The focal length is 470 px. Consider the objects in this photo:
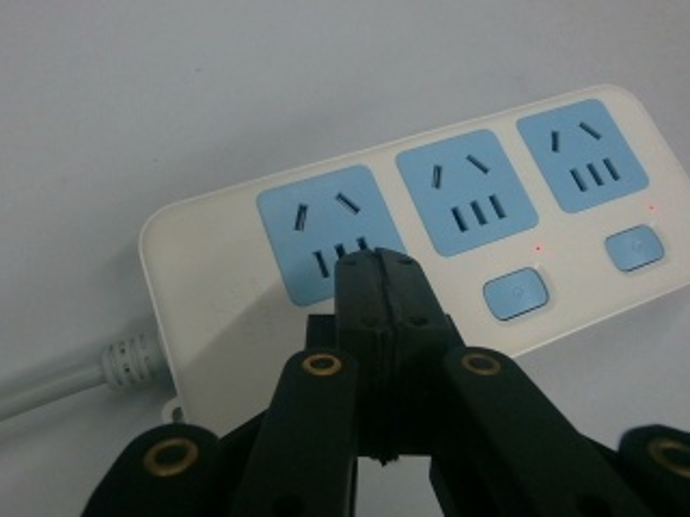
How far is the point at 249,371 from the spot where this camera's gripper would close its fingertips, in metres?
0.036

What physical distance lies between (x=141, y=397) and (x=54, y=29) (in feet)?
0.467

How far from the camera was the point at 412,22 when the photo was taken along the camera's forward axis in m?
0.195

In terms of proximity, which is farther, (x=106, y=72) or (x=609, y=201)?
(x=106, y=72)

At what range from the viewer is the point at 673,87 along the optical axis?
0.663 feet

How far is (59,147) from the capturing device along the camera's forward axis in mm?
159

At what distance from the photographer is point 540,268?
0.136 metres

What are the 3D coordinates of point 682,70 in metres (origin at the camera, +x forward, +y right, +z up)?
(0.206, 0.146, 0.082)

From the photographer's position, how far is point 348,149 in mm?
173

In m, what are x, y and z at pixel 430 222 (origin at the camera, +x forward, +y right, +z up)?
(0.134, 0.024, 0.010)

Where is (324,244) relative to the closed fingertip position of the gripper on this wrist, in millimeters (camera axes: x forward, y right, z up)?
(14, -12, 11)

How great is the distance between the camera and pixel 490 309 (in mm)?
130

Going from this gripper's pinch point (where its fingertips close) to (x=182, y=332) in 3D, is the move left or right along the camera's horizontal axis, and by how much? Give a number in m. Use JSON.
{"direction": "left", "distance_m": 0.047}

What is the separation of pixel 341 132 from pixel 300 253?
6.8cm

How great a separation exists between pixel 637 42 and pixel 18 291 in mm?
262

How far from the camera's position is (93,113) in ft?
0.541

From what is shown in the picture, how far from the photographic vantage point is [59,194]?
6.08 inches

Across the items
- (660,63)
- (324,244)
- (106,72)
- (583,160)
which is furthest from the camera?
(660,63)

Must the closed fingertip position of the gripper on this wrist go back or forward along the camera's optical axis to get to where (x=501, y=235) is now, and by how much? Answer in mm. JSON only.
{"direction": "forward", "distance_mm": 23}

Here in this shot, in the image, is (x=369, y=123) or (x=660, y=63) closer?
(x=369, y=123)

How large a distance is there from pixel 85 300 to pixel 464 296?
0.116 metres

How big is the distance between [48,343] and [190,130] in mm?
85

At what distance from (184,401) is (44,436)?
0.183 feet

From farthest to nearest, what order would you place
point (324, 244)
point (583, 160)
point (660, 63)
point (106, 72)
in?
point (660, 63), point (106, 72), point (583, 160), point (324, 244)

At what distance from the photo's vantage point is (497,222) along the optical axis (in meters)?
0.138

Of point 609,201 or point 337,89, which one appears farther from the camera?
point 337,89

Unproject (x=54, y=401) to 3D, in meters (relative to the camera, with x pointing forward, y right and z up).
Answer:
(0.136, -0.086, -0.043)
